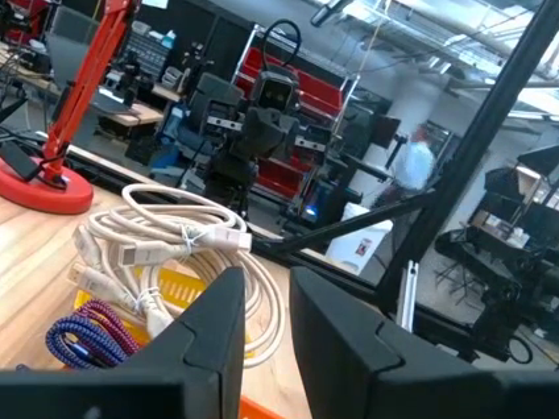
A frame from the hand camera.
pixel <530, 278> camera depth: 82.8 centimeters
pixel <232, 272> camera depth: 10.3 centimeters
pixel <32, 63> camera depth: 199.9 centimeters
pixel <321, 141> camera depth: 62.5 centimeters
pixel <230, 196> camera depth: 75.0 centimeters
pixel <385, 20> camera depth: 493.3 centimeters
